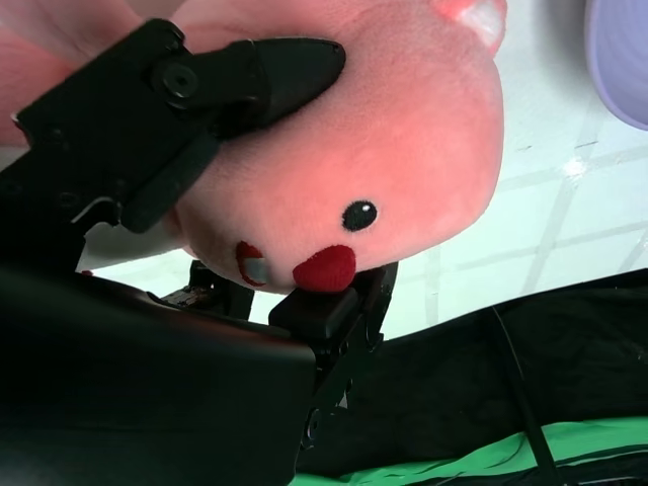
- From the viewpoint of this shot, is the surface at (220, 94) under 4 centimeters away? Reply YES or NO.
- NO.
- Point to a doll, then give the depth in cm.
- (404, 151), 9.7 centimeters
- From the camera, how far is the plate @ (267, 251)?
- I can't tell, because I don't see any plate.
